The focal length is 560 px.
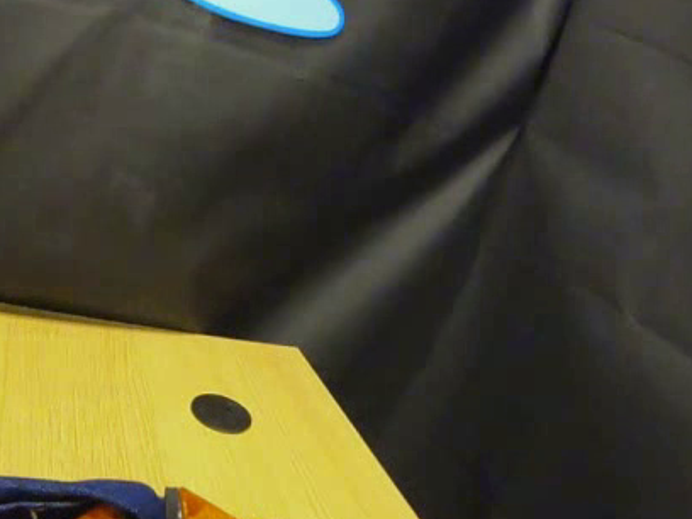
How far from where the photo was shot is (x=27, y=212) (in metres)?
0.395

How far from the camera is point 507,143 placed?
0.723 meters

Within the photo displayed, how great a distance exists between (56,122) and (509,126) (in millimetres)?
573

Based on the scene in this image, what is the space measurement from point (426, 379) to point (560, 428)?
0.230 m

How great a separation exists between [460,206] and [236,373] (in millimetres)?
386

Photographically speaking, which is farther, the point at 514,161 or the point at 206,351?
the point at 514,161

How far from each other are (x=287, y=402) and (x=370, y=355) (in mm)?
274

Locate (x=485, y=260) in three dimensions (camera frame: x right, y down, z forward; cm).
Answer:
(20.2, 0.1, 75.7)

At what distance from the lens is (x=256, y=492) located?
1.184 feet

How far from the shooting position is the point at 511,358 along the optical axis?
712 mm

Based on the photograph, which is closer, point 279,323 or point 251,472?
point 251,472

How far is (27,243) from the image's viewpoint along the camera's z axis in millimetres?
409

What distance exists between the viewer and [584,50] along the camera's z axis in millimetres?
676

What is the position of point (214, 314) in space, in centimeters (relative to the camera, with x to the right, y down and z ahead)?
(-14.3, 6.9, 57.8)

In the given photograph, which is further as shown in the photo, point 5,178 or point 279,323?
point 279,323

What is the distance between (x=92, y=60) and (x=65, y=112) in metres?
0.054

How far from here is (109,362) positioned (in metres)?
0.435

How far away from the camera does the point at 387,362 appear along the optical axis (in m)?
0.791

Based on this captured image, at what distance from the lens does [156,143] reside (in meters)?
0.434

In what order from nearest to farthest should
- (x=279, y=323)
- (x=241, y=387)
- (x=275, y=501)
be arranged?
(x=275, y=501) < (x=241, y=387) < (x=279, y=323)

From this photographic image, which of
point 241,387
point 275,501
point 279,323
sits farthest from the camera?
point 279,323

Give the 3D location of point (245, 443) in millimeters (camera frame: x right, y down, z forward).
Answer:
(-74, 170, 414)

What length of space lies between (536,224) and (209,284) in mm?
448
